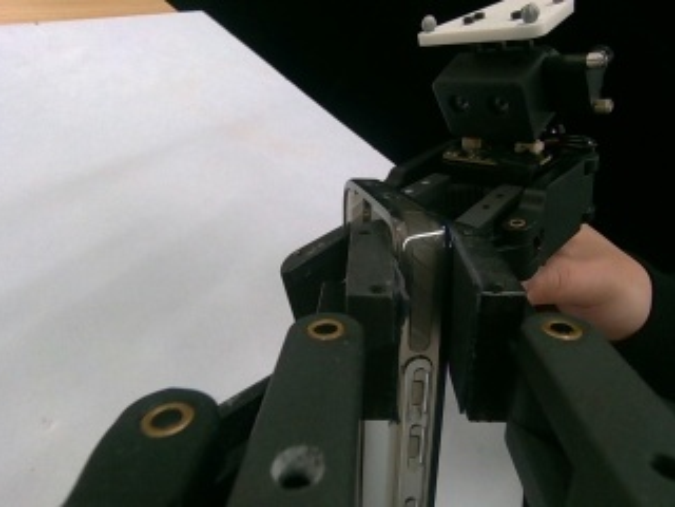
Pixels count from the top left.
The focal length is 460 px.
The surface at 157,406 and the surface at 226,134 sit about 36.3 cm from each other.
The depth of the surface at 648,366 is 22.8 cm.
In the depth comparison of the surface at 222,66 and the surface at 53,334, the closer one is the surface at 53,334.
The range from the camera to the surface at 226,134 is 39.8 cm.
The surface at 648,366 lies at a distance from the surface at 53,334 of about 30.1 cm.
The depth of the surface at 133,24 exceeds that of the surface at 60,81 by 9.4 cm.
